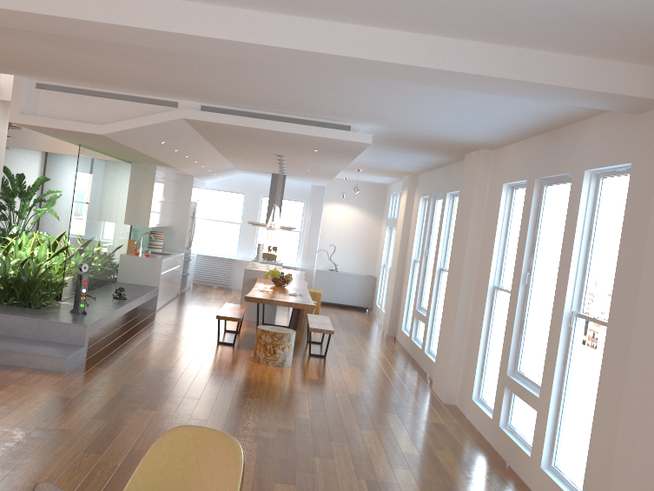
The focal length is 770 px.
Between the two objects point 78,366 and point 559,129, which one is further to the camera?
point 78,366

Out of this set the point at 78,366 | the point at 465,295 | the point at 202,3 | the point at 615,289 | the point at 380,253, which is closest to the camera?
the point at 202,3

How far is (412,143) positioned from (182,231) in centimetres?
718

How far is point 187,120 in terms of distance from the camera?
290 inches

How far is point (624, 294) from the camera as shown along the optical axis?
4.58 m

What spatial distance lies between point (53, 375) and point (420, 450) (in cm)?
338

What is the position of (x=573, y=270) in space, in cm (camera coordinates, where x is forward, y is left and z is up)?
(549, -174, -18)

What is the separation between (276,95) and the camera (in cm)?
630

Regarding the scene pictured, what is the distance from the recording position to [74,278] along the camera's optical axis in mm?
9564

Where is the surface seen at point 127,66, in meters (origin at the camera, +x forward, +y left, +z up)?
(5.84, 1.53, 1.37)

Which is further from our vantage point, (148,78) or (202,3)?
(148,78)

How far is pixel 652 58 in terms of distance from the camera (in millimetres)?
4080

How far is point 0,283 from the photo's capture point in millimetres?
8308

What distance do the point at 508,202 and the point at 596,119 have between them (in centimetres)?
218

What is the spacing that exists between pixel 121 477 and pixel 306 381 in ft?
12.4

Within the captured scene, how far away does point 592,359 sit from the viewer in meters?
5.09

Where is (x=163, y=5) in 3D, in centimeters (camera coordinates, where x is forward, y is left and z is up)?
(410, 87, 128)

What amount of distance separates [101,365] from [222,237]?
9.67 meters

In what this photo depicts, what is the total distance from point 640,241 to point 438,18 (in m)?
1.78

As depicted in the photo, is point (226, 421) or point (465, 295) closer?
point (226, 421)

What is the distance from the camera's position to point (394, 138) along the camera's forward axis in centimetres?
818

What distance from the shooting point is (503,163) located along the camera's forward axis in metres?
7.63

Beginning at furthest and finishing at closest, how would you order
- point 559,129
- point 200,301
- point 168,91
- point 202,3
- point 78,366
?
1. point 200,301
2. point 78,366
3. point 168,91
4. point 559,129
5. point 202,3
